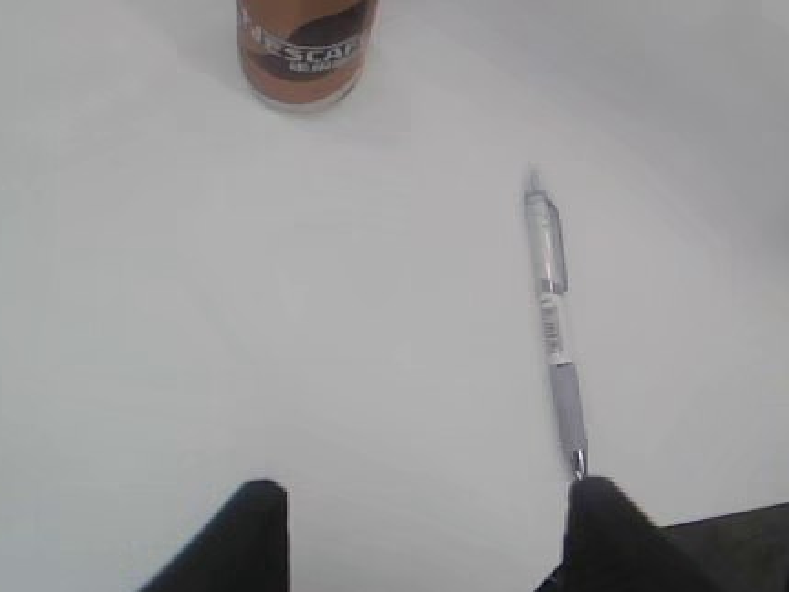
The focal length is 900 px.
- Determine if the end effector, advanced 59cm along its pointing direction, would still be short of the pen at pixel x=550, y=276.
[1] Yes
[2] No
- 2
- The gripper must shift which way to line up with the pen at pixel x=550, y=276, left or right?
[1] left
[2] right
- 2
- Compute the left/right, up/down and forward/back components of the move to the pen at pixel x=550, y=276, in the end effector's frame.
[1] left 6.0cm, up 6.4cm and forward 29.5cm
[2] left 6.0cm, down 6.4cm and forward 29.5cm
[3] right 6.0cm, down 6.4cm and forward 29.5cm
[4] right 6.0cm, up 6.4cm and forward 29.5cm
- 3
